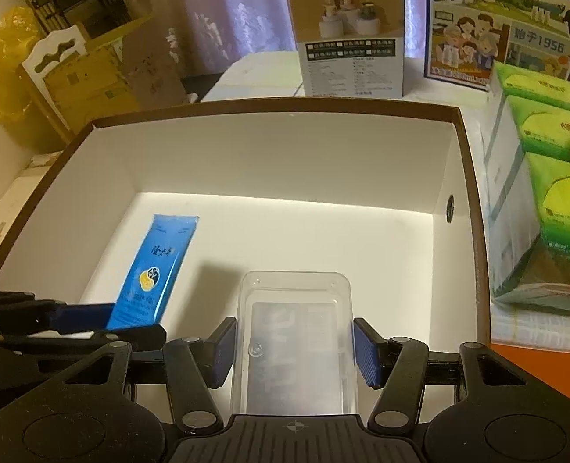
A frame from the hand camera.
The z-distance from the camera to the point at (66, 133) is 104.3cm.
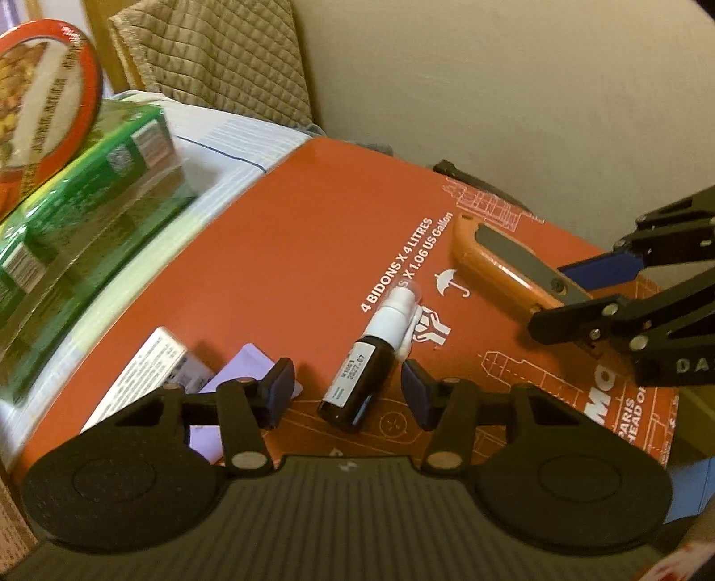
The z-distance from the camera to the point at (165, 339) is 15.6cm.
